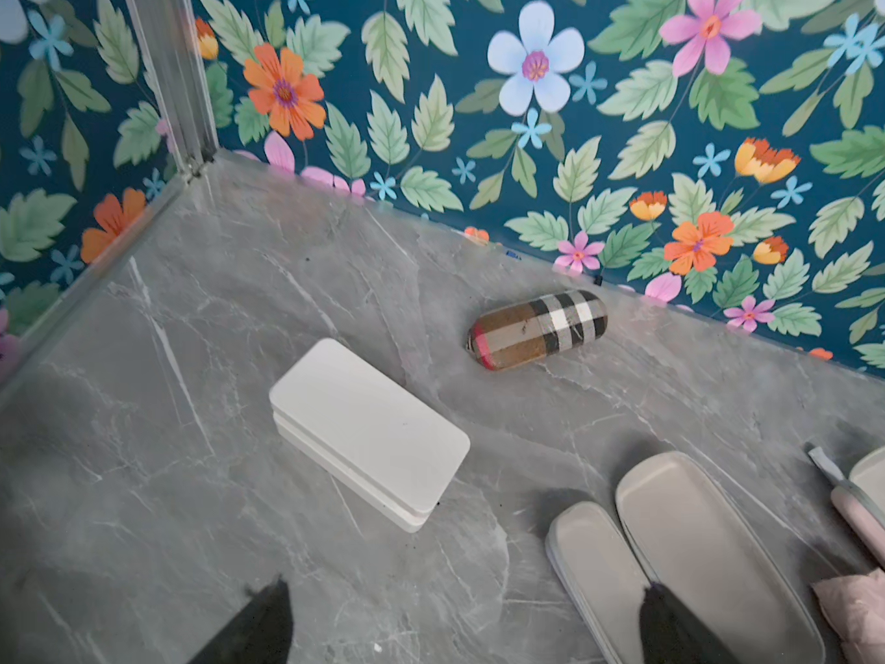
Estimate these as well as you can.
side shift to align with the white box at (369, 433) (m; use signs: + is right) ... -0.074
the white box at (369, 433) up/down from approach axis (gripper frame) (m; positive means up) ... -0.096
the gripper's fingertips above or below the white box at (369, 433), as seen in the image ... below
